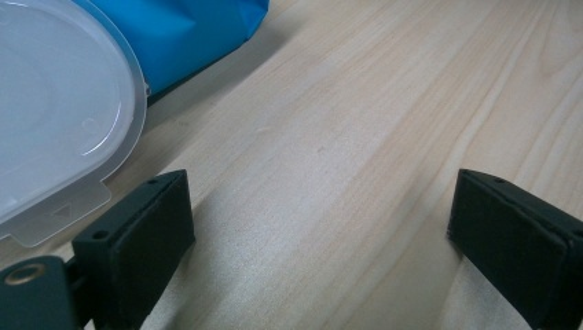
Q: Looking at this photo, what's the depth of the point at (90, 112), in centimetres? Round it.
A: 9cm
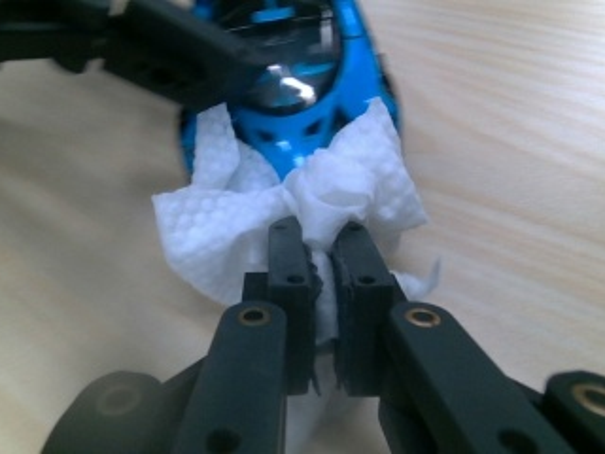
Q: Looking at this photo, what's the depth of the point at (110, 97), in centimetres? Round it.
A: 16cm
